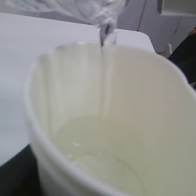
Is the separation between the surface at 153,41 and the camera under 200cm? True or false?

true

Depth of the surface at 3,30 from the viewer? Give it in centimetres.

42.3cm

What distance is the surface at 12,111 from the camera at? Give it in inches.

10.1in

